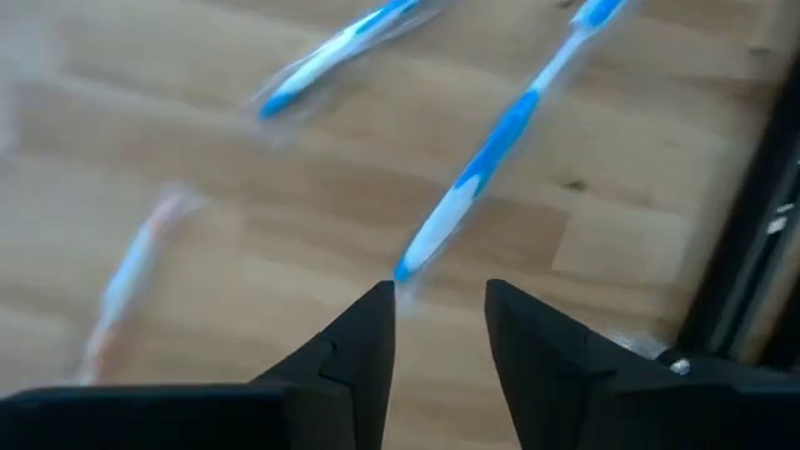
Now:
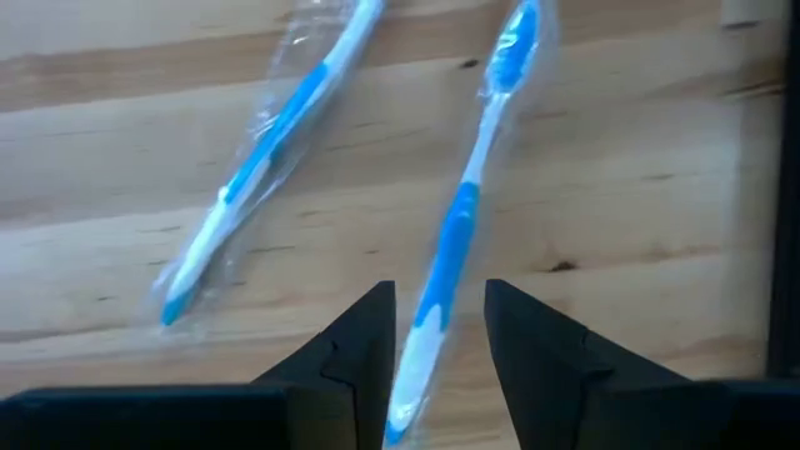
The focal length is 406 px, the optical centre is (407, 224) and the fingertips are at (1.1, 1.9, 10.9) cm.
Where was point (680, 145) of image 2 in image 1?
[688, 124]
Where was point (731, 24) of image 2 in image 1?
[756, 48]
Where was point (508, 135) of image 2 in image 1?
[575, 67]
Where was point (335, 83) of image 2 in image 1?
out of view
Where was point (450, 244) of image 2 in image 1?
[503, 131]
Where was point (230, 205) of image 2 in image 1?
[357, 35]
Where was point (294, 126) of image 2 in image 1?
out of view
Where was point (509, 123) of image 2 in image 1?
[579, 57]
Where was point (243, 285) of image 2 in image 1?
[333, 110]
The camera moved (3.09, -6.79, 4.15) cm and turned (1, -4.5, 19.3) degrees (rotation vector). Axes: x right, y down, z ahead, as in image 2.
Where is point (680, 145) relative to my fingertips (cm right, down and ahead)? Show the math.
Same point in image 1: (688, 124)
Lens distortion: small
With the camera's turn undone = (688, 124) rotated by (-1, 4.5, -19.3) degrees = (684, 29)
Disparity in y = 29 − 145 = -116 px
Pixels from centre = 29 − 224 = -195 px
Depth = (focal length × move down − pixels from centre × move ahead) / disparity = (406 × (-6.79) − (-195) × 4.15) / (-116) = (-2756.74 − (-809.25)) / (-116) = -1947.49 / (-116) = 16.8 cm
Right of the camera = (x − centre x) × depth / focal length = (680 − 407) × 16.8 / 406 = 11.3 cm
Down from the camera = (y − centre y) × depth / focal length = (145 − 224) × 16.8 / 406 = -3.3 cm
From the fingertips = (right, down, depth) − fingertips = (11.3, -3.3, 16.8) − (1.1, 1.9, 10.9) = (10.2, -5.2, 5.9) cm
Would the fingertips close on that exact spot? no
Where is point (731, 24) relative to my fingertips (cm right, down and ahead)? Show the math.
Same point in image 1: (756, 48)
Lens distortion: small
With the camera's turn undone = (756, 48) rotated by (-1, 4.5, -19.3) degrees = (727, -72)
Disparity in y = -72 − 24 = -96 px
Pixels from centre = -72 − 224 = -296 px
Depth = (focal length × move down − pixels from centre × move ahead) / disparity = (406 × (-6.79) − (-296) × 4.15) / (-96) = (-2756.74 − (-1228.4)) / (-96) = -1528.34 / (-96) = 15.9 cm
Right of the camera ≈ 12.9 cm
Down from the camera ≈ -8.0 cm
From the fingertips = (right, down, depth) − fingertips = (12.9, -8.0, 15.9) − (1.1, 1.9, 10.9) = (11.8, -9.9, 5.0) cm
Would the fingertips close on that exact spot? no
